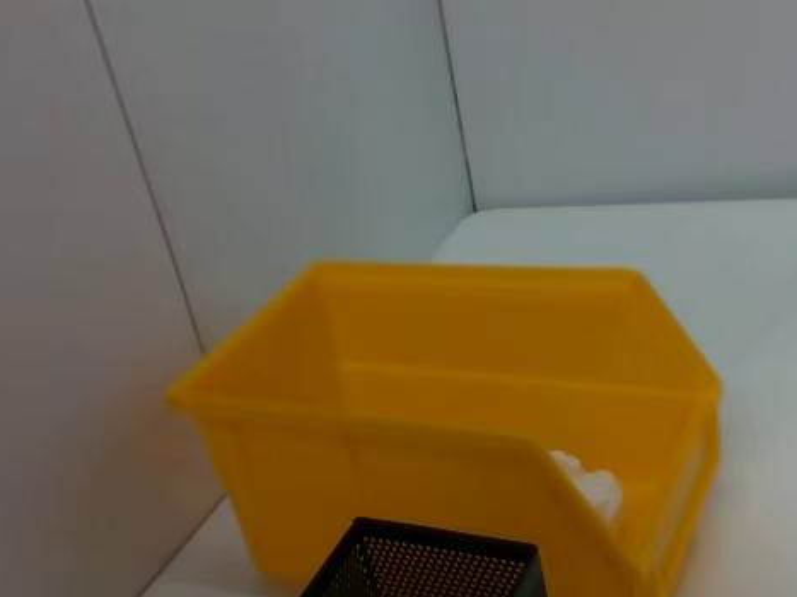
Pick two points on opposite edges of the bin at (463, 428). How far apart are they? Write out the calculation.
Real size ≈ 24.1 cm
Opposite edges: (196, 364), (709, 494)
Size in the image = sqrt((709 - 196)^2 + (494 - 364)^2) = 529 px
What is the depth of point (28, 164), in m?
0.463
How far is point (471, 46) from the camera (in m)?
0.832
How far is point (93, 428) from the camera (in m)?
0.505
